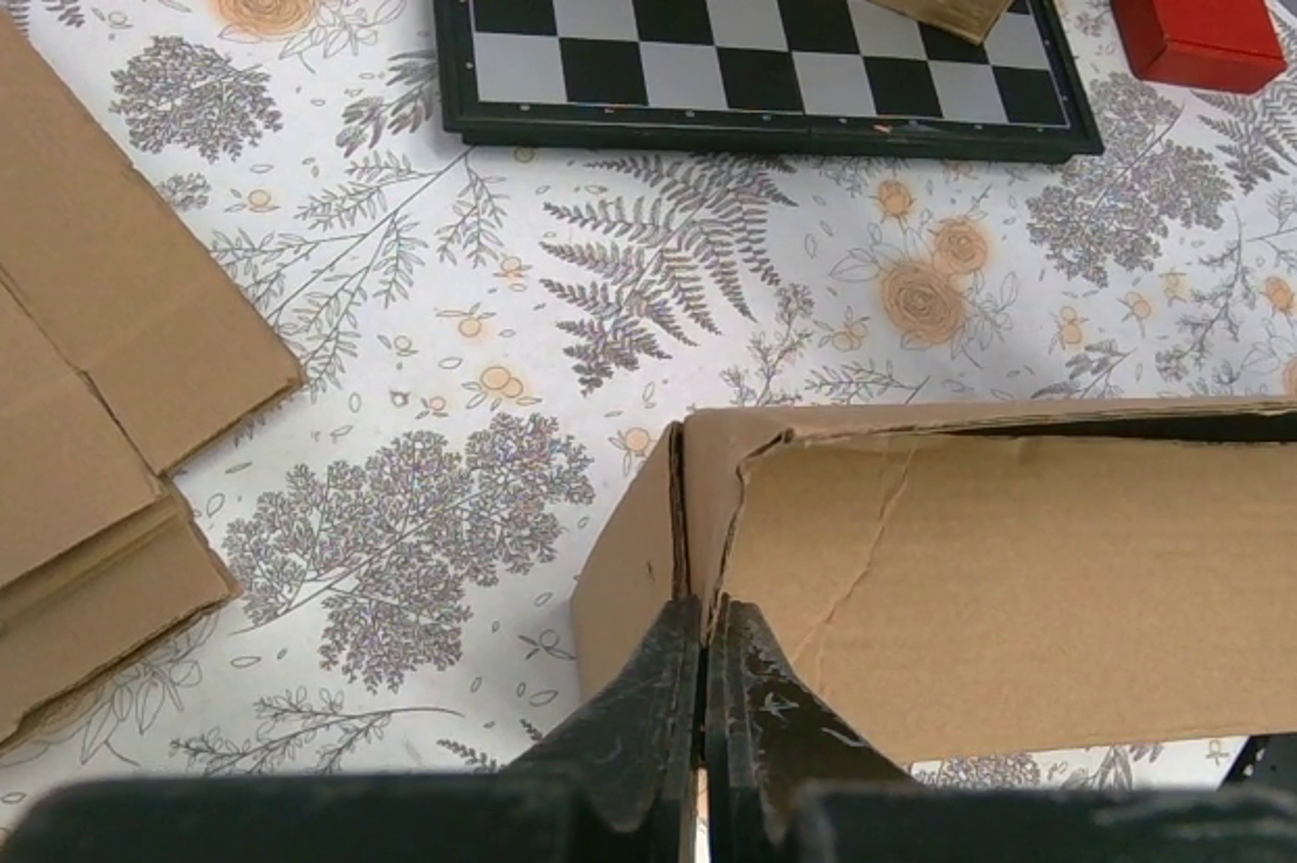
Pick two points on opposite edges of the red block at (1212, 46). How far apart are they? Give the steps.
Real size: about 8.7 cm
Edges: (1124, 46), (1279, 46)
Size in pixels = 1279 - 1124 = 155 px
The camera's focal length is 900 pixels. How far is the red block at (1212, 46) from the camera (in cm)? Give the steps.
Distance = focal length * real size / size in pixels = 900 * 8.7 / 155 = 50.5 cm
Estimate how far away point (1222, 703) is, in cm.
19.2
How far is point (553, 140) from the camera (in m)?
0.381
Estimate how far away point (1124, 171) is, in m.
0.474
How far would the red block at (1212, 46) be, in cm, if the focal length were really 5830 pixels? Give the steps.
Distance = focal length * real size / size in pixels = 5830 * 8.7 / 155 = 327.2 cm
